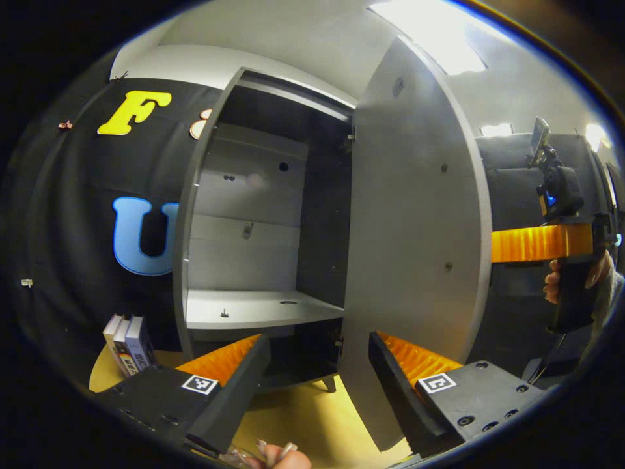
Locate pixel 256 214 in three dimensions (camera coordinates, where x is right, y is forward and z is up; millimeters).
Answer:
(-181, 655, 73)

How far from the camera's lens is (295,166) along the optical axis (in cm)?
73.9

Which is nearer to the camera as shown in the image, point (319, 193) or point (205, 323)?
point (205, 323)

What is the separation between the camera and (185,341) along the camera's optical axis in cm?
25.8

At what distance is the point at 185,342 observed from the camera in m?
0.26

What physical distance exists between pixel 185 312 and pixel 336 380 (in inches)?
18.78

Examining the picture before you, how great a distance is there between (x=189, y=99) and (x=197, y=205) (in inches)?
28.63

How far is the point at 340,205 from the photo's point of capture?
0.54 metres

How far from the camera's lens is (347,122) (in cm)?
51.8

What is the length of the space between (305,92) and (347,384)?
860 millimetres

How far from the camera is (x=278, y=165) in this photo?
2.311 feet

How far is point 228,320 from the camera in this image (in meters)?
0.31

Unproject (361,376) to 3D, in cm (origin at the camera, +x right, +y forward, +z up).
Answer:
(10.4, 34.6, -35.2)

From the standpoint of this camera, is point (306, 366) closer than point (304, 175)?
Yes

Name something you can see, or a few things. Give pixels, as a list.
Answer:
- grey sleeve (615,290)

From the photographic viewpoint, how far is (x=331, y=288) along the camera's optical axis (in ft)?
1.74

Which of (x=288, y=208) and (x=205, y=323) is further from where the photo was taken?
(x=288, y=208)

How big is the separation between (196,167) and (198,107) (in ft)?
2.67
